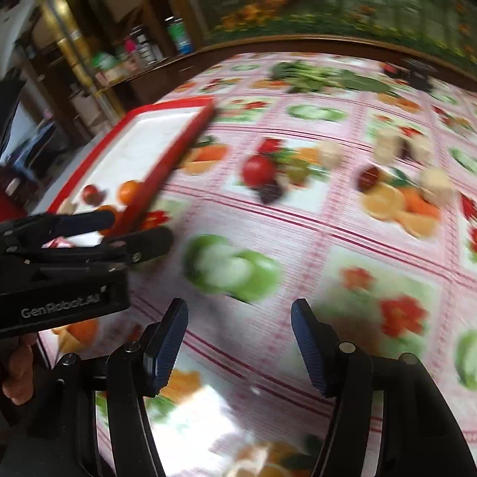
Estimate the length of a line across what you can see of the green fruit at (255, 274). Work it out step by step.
Actual size ≈ 3.9 cm
Opposite edges: (249, 303), (260, 253)
Size in pixels = sqrt((260 - 249)^2 + (303 - 253)^2) = 51 px
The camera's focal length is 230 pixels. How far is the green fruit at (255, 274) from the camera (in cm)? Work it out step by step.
Depth = focal length * actual size / size in pixels = 230 * 3.9 / 51 = 17.6 cm
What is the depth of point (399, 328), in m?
0.116
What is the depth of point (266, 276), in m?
0.164
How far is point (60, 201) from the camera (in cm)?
28.3
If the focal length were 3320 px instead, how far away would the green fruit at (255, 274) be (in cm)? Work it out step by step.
Depth = focal length * actual size / size in pixels = 3320 * 3.9 / 51 = 253.9 cm
